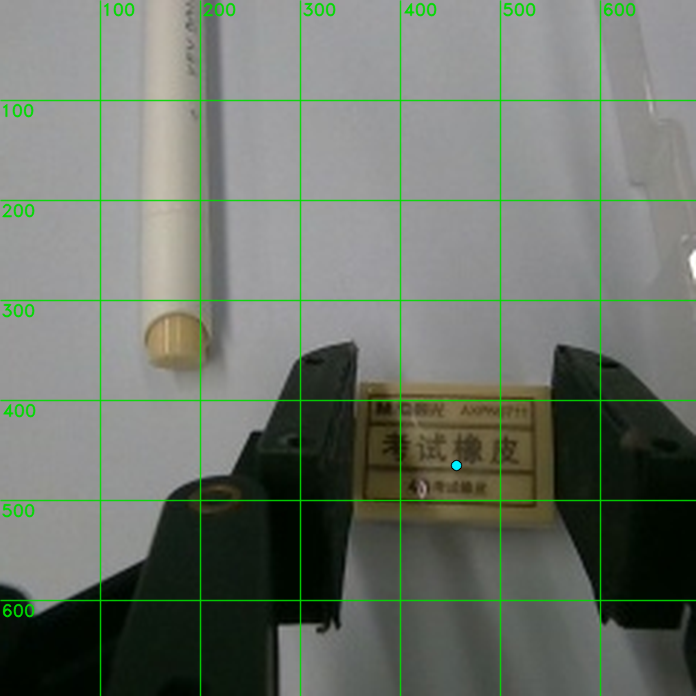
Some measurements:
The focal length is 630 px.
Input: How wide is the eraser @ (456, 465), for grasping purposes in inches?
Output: 0.7 inches
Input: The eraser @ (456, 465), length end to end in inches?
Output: 1.0 inches
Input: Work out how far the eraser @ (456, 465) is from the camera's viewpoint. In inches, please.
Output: 3.3 inches
